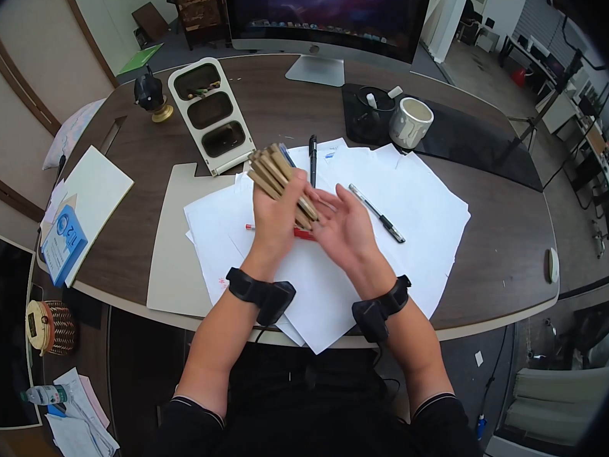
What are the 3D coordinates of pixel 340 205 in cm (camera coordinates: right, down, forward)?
(5.5, -3.4, 35.7)

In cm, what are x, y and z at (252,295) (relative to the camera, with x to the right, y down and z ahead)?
(-7.0, 9.0, 30.6)

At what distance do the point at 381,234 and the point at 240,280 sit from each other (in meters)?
0.261

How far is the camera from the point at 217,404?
0.789 ft

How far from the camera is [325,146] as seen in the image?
0.483 metres

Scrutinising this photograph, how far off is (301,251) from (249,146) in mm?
233

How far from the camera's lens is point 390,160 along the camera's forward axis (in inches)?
18.84

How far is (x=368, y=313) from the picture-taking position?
272mm

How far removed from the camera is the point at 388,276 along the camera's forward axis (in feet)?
0.983

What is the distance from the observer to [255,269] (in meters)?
0.303

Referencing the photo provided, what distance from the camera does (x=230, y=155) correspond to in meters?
0.441

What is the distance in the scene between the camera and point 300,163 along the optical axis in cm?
46.0

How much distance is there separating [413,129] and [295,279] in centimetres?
39.2

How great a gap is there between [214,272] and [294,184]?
0.214 metres

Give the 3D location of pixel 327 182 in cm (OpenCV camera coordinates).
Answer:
(4.4, -8.6, 44.2)

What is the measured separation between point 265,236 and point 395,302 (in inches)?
7.68

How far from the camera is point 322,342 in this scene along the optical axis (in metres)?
0.343
